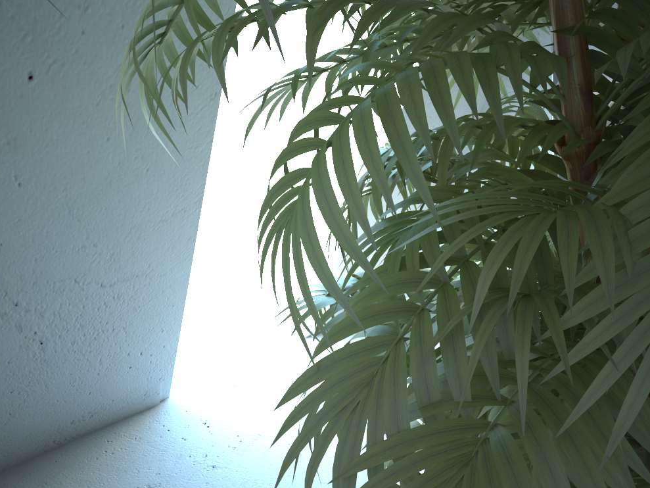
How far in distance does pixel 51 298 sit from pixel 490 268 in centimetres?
144

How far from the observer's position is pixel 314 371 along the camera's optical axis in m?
0.40

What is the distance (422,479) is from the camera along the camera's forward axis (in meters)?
0.33

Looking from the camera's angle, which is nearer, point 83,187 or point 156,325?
point 83,187

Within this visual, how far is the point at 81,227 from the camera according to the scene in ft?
4.61

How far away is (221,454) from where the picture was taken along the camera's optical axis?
1951 millimetres

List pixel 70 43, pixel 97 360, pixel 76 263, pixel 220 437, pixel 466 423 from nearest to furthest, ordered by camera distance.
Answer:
pixel 466 423 → pixel 70 43 → pixel 76 263 → pixel 97 360 → pixel 220 437

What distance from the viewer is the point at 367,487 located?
0.34 metres

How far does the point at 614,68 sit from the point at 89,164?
113 cm

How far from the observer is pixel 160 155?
1381mm

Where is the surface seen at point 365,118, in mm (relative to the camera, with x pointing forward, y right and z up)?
(374, 26, 81)

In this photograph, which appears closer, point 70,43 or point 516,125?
point 516,125

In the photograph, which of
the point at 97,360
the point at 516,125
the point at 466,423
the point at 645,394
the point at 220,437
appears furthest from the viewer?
the point at 220,437

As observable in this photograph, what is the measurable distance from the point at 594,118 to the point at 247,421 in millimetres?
1857

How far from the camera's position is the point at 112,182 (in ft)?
4.45

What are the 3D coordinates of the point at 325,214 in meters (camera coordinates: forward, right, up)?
(0.37, 0.00, 0.02)

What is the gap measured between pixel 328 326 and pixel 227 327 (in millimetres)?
2152

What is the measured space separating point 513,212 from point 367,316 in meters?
0.12

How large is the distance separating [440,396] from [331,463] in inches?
62.8

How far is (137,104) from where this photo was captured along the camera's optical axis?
124 centimetres

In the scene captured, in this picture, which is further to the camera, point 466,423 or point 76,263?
point 76,263

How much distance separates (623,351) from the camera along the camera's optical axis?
1.03 ft

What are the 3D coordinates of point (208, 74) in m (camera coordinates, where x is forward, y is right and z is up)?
(1.29, -0.26, 0.37)
